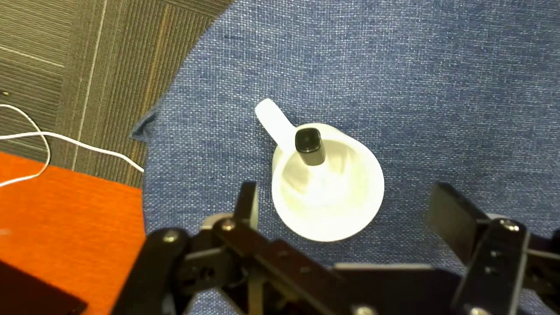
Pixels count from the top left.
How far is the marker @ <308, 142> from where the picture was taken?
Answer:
213 millimeters
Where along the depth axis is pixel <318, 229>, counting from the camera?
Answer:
257 millimeters
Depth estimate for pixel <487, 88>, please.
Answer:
357 millimeters
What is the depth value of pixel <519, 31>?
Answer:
347 millimeters
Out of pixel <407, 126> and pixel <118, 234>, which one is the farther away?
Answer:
pixel <118, 234>
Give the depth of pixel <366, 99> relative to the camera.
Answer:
353 millimeters
